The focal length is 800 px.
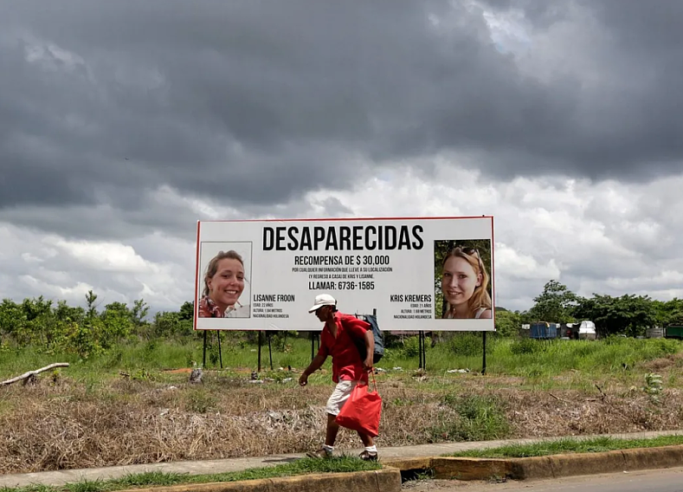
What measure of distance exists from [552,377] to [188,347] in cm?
1221

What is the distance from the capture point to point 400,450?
9.13m

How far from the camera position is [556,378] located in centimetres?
1793

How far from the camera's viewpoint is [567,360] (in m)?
23.5

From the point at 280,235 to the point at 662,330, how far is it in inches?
2554

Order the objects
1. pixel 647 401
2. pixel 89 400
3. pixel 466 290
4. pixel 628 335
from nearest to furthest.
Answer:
pixel 89 400 → pixel 647 401 → pixel 466 290 → pixel 628 335

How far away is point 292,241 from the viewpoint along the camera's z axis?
20.5 meters

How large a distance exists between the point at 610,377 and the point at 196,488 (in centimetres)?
1396

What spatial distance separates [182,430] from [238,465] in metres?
1.17

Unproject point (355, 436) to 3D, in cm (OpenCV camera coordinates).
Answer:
(17, 231, 969)

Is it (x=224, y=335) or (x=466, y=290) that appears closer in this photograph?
(x=466, y=290)

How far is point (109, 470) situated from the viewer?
25.3 ft

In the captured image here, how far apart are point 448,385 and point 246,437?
23.7ft

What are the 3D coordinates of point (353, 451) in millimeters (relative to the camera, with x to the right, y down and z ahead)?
(136, 2329, 9040)

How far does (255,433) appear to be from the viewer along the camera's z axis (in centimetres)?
923

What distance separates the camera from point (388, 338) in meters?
27.9

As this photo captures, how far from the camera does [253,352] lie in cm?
2768

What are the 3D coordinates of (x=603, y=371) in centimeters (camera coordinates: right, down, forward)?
(700, 334, 2141)

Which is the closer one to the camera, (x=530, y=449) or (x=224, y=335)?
(x=530, y=449)

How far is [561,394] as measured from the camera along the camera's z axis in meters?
12.7

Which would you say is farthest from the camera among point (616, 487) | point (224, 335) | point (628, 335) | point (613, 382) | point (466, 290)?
point (628, 335)

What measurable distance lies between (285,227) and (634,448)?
41.4 ft

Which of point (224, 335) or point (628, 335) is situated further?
point (628, 335)
